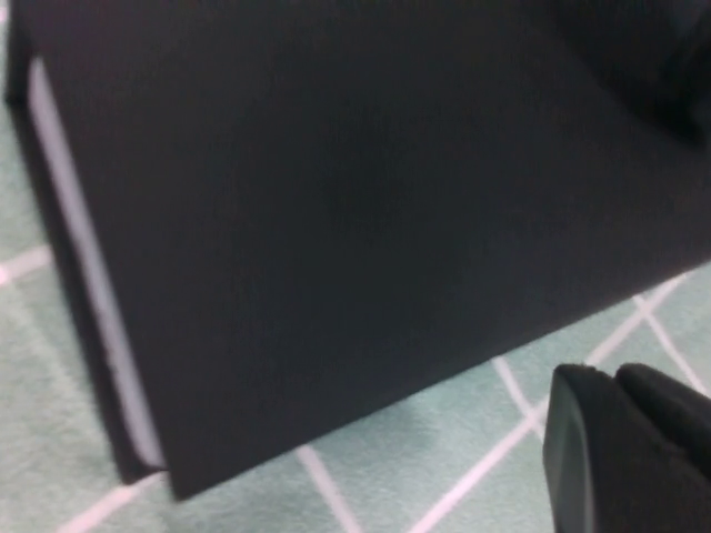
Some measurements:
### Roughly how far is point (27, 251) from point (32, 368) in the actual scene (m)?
0.018 m

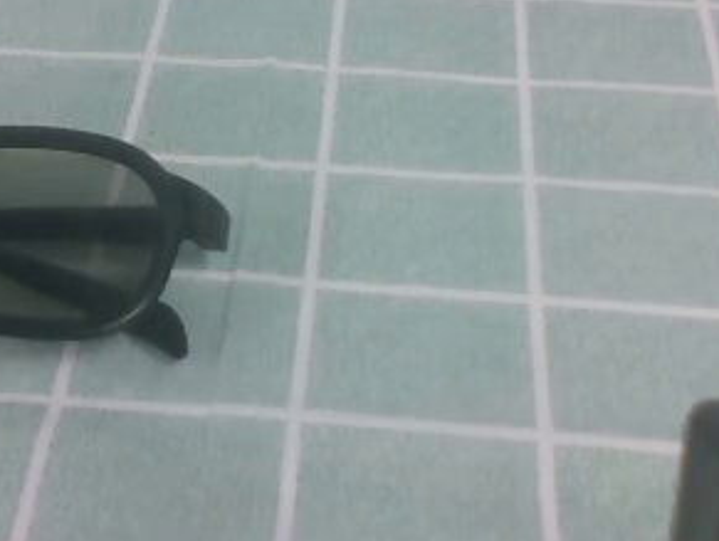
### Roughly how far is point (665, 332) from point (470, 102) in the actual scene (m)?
0.089 m

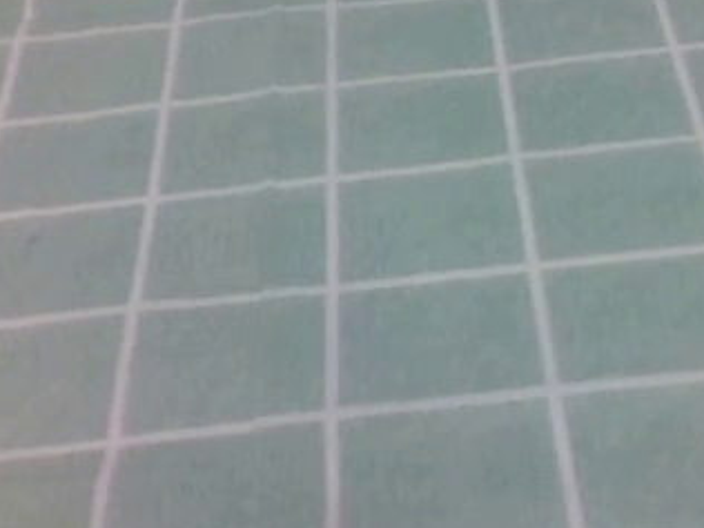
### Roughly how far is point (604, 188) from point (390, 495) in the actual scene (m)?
0.106 m

